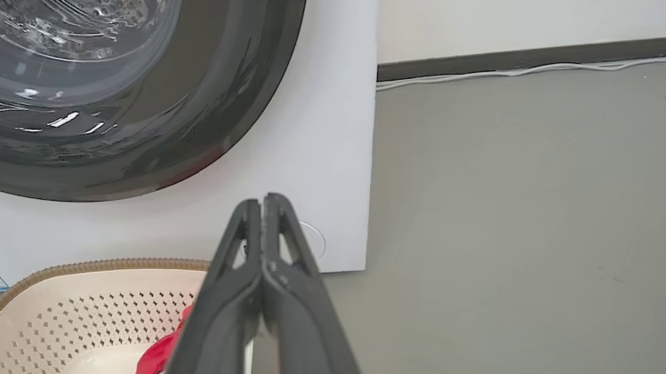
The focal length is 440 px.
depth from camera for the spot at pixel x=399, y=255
~635 mm.
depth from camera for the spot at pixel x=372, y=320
~572 mm.
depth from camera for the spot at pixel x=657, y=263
~618 mm.
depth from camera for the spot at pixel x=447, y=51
~896 mm.
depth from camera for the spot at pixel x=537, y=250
~636 mm.
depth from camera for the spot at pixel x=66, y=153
~392 mm.
